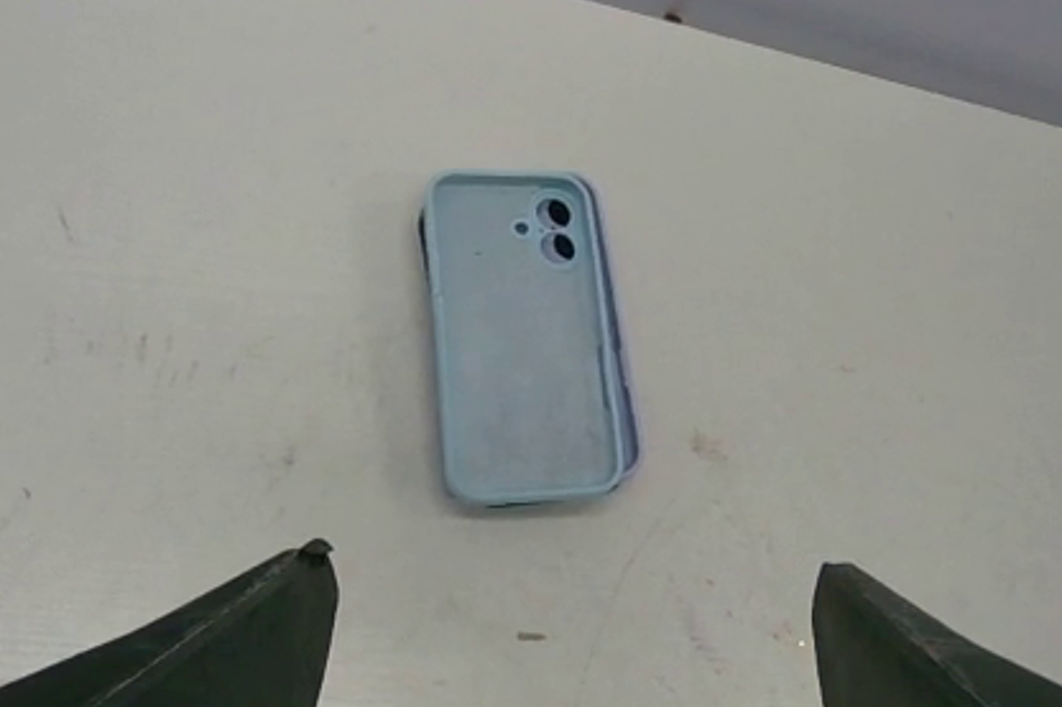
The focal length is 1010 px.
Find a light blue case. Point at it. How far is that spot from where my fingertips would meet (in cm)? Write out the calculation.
Where the fingertips would meet: at (568, 581), depth ≈ 14.9 cm
Light blue case: at (537, 417), depth ≈ 44.4 cm
Forward = object depth - fingertip depth = 44.4 - 14.9 = 29.5 cm
Right of the fingertips ≈ -2.4 cm
Down from the fingertips ≈ -3.8 cm
Distance = √(forward² + right² + down²) = √(29.5² + (-2.4)² + (-3.8)²) = 29.8 cm
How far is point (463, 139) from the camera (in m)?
0.49
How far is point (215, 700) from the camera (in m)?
0.11
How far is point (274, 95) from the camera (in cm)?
46.3
